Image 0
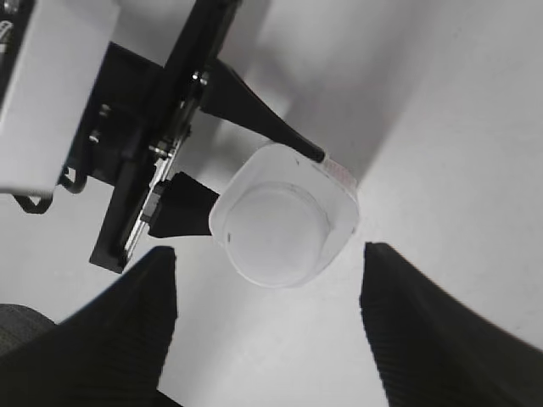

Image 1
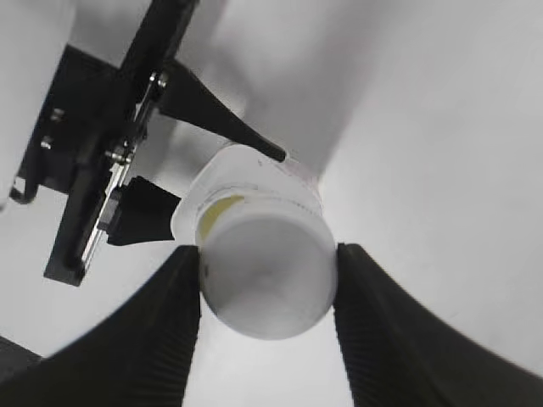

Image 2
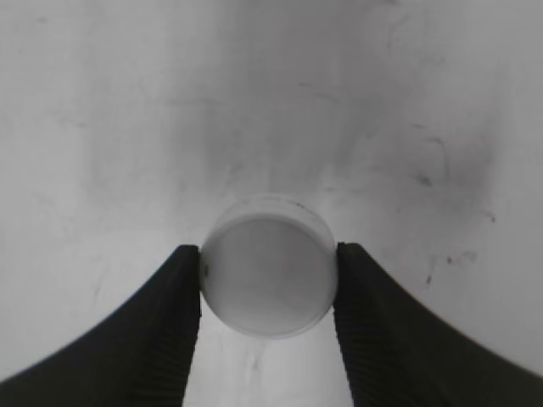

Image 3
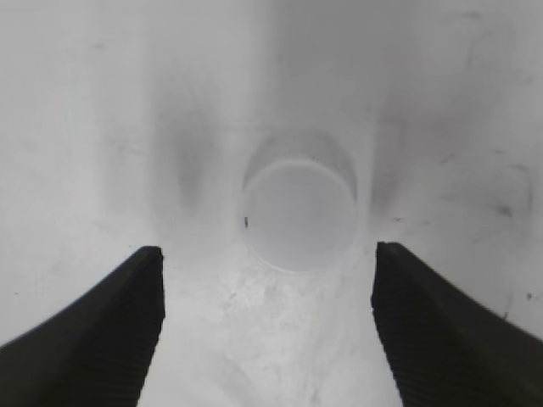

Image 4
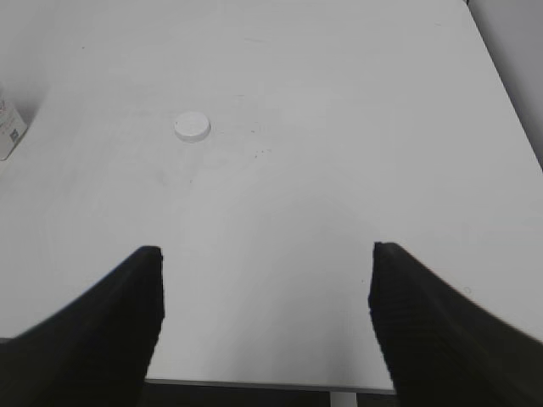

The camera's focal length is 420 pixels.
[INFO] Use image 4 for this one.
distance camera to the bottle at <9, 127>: 17.3 in.
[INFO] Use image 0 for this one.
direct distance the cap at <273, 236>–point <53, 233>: 10.0 in.
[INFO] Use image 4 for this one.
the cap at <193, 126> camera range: 18.6 in.
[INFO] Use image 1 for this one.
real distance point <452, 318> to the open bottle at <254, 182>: 7.7 in.
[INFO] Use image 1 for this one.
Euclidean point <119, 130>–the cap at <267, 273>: 4.3 in.
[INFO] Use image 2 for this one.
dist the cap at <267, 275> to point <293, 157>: 2.1 in.
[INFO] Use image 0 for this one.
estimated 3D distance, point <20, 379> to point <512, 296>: 10.9 in.
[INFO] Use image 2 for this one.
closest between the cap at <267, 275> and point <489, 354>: Point <489, 354>.
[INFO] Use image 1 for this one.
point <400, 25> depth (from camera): 9.9 in.
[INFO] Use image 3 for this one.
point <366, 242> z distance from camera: 5.7 in.
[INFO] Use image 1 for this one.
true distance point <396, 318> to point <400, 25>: 8.6 in.
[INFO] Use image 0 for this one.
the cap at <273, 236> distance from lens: 6.0 in.
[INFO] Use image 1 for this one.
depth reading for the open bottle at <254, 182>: 6.8 in.
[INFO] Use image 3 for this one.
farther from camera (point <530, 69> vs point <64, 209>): Point <64, 209>.
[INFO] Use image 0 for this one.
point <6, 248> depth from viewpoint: 13.8 in.
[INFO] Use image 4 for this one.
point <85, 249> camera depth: 14.9 in.
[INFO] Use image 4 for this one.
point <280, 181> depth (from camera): 17.1 in.
